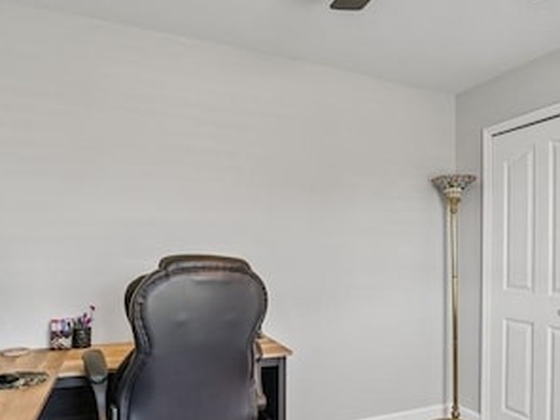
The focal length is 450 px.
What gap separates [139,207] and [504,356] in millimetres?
2446

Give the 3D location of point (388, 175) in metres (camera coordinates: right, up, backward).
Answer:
(0.77, 0.22, -3.12)

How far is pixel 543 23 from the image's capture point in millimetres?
2348

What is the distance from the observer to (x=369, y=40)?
264 cm

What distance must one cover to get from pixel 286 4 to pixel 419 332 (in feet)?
7.36

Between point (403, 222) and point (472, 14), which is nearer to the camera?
point (472, 14)

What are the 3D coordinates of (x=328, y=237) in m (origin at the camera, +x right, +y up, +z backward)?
(0.33, -0.20, -2.92)

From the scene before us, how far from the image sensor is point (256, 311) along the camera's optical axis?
1.73 m

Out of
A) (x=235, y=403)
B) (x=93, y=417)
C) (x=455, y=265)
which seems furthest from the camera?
(x=455, y=265)

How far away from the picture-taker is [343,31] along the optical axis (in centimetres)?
256

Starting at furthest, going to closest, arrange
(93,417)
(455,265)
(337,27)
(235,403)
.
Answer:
1. (455,265)
2. (337,27)
3. (93,417)
4. (235,403)

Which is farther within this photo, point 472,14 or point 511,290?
point 511,290

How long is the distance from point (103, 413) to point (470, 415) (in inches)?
97.4

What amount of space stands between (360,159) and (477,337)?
147 cm

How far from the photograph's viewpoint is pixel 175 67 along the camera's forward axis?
2.66 m

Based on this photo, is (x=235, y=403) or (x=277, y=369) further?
(x=277, y=369)

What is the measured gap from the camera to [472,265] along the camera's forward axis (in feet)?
10.0

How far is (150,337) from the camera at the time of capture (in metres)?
1.57

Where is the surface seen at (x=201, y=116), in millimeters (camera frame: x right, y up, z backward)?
(-436, 518, -2692)

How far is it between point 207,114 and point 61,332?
1407 mm

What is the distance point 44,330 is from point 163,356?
1029 mm

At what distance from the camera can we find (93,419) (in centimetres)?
211

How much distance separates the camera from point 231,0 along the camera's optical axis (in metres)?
2.31
